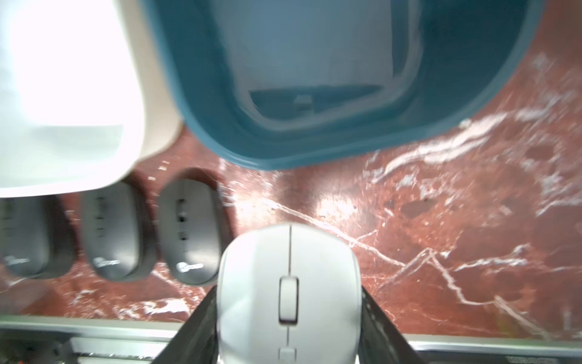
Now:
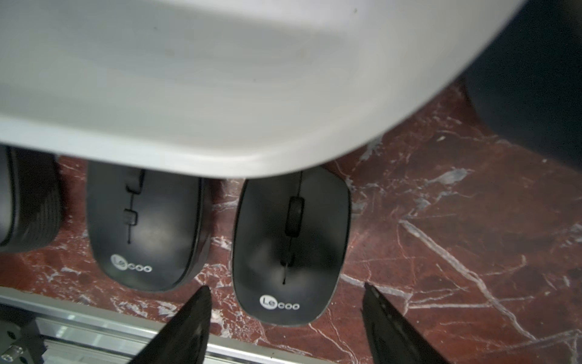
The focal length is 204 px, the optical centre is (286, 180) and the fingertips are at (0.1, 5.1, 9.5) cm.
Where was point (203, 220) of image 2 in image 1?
[143, 228]
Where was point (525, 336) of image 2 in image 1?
[396, 265]
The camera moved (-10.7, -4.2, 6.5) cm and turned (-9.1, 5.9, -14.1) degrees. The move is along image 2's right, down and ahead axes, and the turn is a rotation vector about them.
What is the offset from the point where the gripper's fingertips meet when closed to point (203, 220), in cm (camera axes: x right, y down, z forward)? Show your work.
In image 1: (143, 228)
Lens distortion: small
Corrected for the turn = (143, 228) rotated by (9.1, -5.9, 14.1) degrees = (107, 156)
Parallax in x = 107 - 203 = -96 px
Pixels from centre = 107 - 286 = -179 px
Depth = (focal length · move right - pixels from centre · move ahead) / parallax = (204 · (-10.7) - (-179) · 6.5) / (-96) = (-2182.8 - (-1163.5)) / (-96) = -1019.3 / (-96) = 10.6 cm
Right of the camera ≈ -4.3 cm
Down from the camera ≈ 1.9 cm
Offset = (right, down, depth) - fingertips = (-4.3, 1.9, 10.6) - (0.1, 5.1, 9.5) = (-4.4, -3.2, 1.1) cm
If I closed now, would that point be between the fingertips? no
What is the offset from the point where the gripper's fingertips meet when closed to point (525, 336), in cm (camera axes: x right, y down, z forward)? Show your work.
In image 1: (396, 265)
Lens distortion: small
Corrected for the turn = (396, 265) rotated by (9.1, -5.9, 14.1) degrees = (348, 246)
Parallax in x = 348 - 525 = -177 px
Pixels from centre = 348 - 286 = 62 px
Depth = (focal length · move right - pixels from centre · move ahead) / parallax = (204 · (-10.7) - 62 · 6.5) / (-177) = (-2182.8 - 403) / (-177) = -2585.8 / (-177) = 14.6 cm
Right of the camera ≈ 17.1 cm
Down from the camera ≈ 10.4 cm
Offset = (right, down, depth) - fingertips = (17.1, 10.4, 14.6) - (0.1, 5.1, 9.5) = (17.0, 5.3, 5.1) cm
If I closed now, would that point be between the fingertips? no
